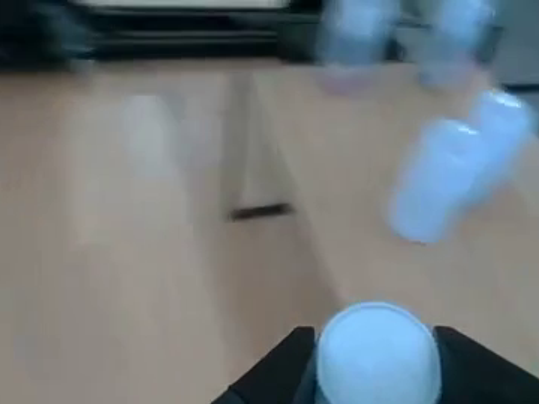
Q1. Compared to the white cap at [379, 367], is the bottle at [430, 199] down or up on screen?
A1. Up

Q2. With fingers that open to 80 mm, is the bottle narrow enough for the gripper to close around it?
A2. Yes

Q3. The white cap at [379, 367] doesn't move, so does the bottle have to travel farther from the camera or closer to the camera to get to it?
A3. Closer

